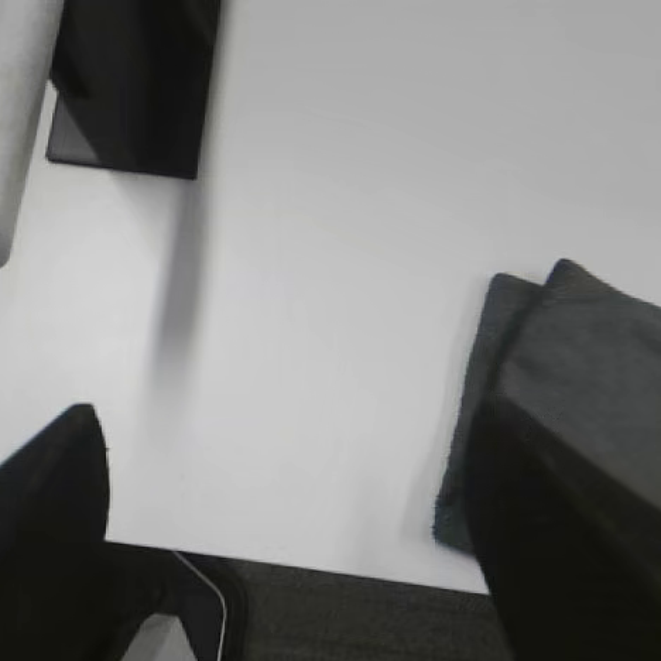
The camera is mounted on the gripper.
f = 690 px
The sideways and vertical offset from the gripper's axis to the stand seen at (132, 85) is 71 mm to the left and 34 mm up.
The approach-axis offset between the TCP and the stand seen at (132, 85) is 252 mm.
